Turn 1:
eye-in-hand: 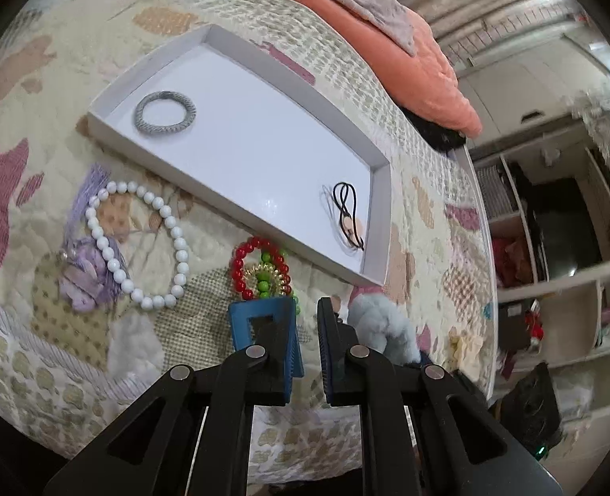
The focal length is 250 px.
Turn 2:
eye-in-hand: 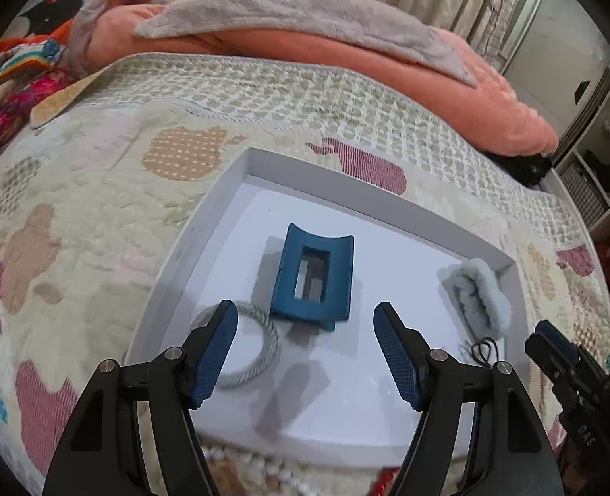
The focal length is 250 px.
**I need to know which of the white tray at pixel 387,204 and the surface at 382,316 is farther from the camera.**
The white tray at pixel 387,204.

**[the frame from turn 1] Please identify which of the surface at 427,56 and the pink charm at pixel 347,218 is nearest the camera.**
The pink charm at pixel 347,218.

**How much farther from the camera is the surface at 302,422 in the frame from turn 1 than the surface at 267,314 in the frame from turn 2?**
3.0 centimeters.

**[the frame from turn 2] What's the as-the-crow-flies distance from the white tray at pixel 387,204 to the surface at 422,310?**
10.3 centimeters.

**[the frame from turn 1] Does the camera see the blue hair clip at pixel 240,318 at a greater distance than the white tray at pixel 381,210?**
No.

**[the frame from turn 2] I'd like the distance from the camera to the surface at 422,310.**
19.3 centimeters.

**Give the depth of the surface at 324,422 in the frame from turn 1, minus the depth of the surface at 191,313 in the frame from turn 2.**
5.4 centimeters.

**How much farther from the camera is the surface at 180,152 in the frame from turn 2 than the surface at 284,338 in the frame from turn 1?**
14.3 centimeters.

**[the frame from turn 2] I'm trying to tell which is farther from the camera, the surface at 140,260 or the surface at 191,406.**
The surface at 140,260.

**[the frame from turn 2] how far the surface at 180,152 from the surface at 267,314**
19.9 centimeters.

